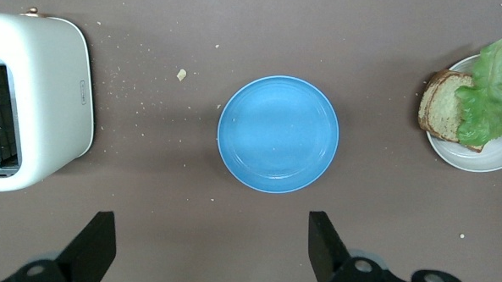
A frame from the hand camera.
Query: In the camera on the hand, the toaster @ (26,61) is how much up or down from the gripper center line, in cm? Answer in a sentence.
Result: Looking through the wrist camera, the vertical separation between the gripper's forward line and the toaster is 8.1 centimetres up.
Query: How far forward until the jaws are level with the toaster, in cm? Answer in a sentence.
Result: Only counting the approach direction, the toaster is forward of the fingertip plane by 23.0 centimetres.
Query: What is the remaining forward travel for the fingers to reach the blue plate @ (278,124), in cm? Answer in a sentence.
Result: Only counting the approach direction, the blue plate is forward of the fingertip plane by 39.0 centimetres.
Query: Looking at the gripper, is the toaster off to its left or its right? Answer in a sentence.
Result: With respect to the fingers, the toaster is located on the left.
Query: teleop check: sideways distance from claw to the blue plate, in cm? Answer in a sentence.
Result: Seen from the wrist camera, the blue plate is offset from the fingertips by 8.6 centimetres right.
